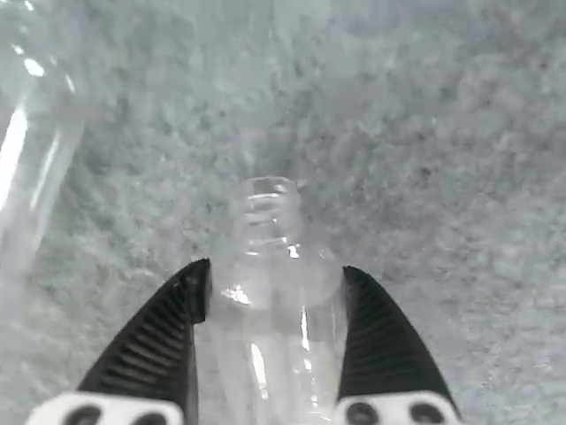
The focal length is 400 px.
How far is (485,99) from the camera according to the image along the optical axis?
0.375 feet

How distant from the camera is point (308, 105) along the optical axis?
0.12m

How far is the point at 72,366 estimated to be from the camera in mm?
162

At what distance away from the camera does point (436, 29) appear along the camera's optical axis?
0.11 m

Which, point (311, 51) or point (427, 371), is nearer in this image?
point (427, 371)

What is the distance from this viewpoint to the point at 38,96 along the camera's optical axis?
0.12 metres

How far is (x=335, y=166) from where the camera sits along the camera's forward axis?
12.4 centimetres

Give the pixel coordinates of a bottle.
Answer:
(270, 320)

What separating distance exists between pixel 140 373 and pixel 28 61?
94mm

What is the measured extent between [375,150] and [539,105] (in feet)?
0.15

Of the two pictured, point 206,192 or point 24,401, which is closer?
point 206,192

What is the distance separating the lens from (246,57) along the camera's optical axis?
0.11 metres

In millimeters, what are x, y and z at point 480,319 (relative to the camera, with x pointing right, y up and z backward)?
(69, -39, -146)

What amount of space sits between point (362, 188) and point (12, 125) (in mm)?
110

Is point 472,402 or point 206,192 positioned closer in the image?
point 206,192

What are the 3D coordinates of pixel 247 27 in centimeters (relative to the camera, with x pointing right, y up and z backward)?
(-1.2, 5.0, -10.9)

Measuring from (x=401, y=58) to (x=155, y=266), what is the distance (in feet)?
0.34

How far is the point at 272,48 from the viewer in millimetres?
111
